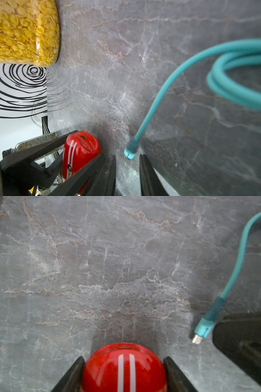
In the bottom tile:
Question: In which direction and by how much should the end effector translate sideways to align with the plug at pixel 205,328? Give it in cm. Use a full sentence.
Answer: The TCP must translate sideways to align with the plug at pixel 205,328, by 6.3 cm right.

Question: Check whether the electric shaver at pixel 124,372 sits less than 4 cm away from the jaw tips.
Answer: yes

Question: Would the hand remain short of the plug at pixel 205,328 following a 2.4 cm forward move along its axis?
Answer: no

